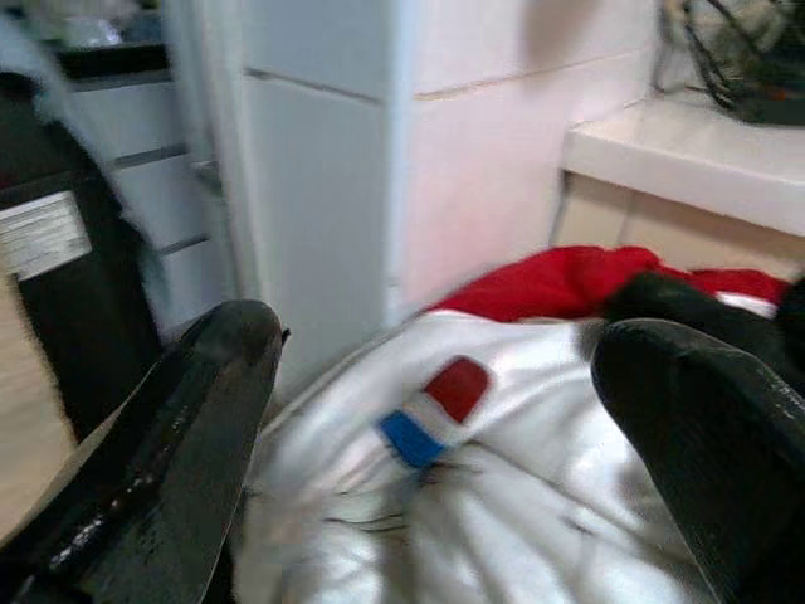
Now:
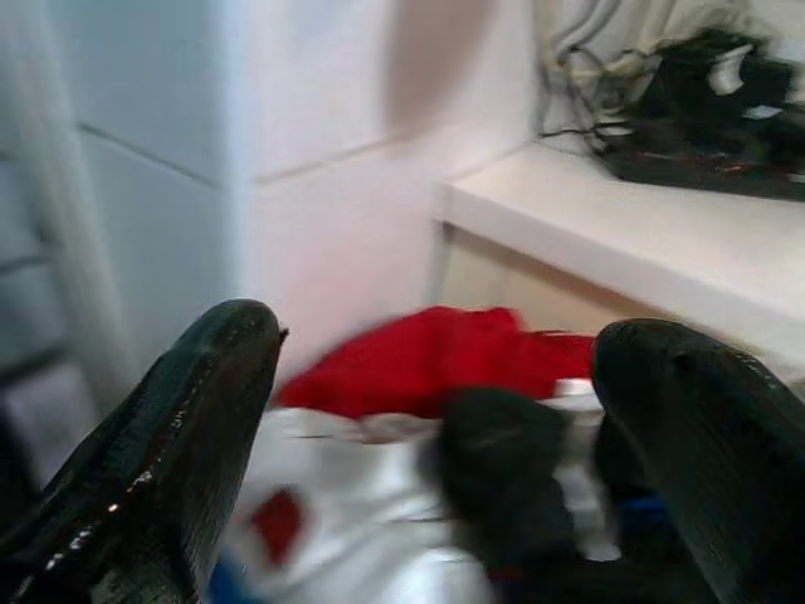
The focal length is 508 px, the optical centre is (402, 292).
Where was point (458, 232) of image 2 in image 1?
[577, 181]
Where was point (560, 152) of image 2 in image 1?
[683, 105]
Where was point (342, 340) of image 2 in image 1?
[472, 280]
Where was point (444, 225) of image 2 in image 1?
[564, 174]
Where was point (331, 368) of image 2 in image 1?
[472, 290]
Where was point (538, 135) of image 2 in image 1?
[658, 91]
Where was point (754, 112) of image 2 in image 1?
out of view
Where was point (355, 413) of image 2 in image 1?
[504, 321]
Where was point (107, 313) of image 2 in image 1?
[261, 254]
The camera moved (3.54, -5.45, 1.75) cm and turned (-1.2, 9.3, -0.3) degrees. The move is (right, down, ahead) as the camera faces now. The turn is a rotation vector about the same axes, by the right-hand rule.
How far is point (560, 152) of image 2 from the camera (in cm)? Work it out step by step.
Same point in image 1: (683, 105)
Lens distortion: small
With the camera's turn undone = (683, 105) rotated by (1.2, -9.3, 0.3) degrees = (586, 108)
Disparity in y = 108 − 152 = -44 px
Pixels from centre = 108 − 292 = -184 px
Depth = (focal length × move down − pixels from centre × move ahead) ÷ disparity = (508 × (-5.45) − (-184) × 1.75) ÷ (-44) = (-2768.6 − (-322)) ÷ (-44) = -2446.6 ÷ (-44) = 55.6 cm
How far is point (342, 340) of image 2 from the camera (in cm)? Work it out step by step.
Same point in image 1: (472, 280)
Lens distortion: small
With the camera's turn undone = (472, 280) rotated by (1.2, -9.3, 0.3) degrees = (389, 270)
Disparity in y = 270 − 340 = -70 px
Pixels from centre = 270 − 292 = -22 px
Depth = (focal length × move down − pixels from centre × move ahead) ÷ disparity = (508 × (-5.45) − (-22) × 1.75) ÷ (-70) = (-2768.6 − (-38.5)) ÷ (-70) = -2730.1 ÷ (-70) = 39.0 cm
